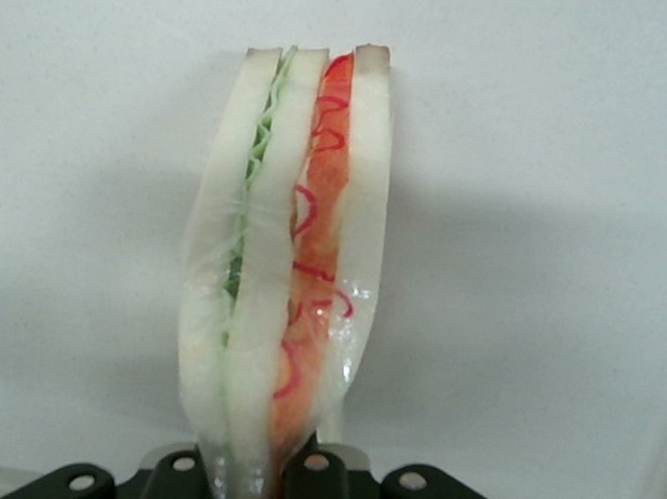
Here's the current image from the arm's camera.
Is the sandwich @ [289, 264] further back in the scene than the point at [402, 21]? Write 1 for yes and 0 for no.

0

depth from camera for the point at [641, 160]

About 0.212 m.

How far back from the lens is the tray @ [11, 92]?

About 0.191 m.

